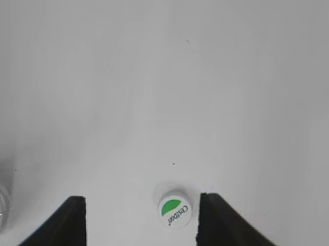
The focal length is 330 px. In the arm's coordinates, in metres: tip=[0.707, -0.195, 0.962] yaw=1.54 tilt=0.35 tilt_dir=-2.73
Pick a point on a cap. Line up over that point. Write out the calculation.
Cap: pixel (175, 210)
Where the gripper would land: (169, 156)
Error right in the picture ≈ 0.005 m
Error up in the picture ≈ -0.046 m
Picture right, in the arm's axes = (cos(yaw), sin(yaw)) = (cos(1.54), sin(1.54)) = (0.031, 1.000)
Picture up, in the arm's axes = (-sin(yaw), cos(yaw)) = (-1.000, 0.031)
Move = error right × picture right + error up × picture up = 0.005 × (0.031, 1.000) + (-0.046) × (-1.000, 0.031) = (0.046, 0.004) m
New position = tip + move = (0.707, -0.195) + (0.046, 0.004) = (0.753, -0.191) m
Length of the move = √(0.046² + 0.004²) = 0.046 m
Already lined up (within 0.02 m)? 0.046 ≥ 0.02, so no
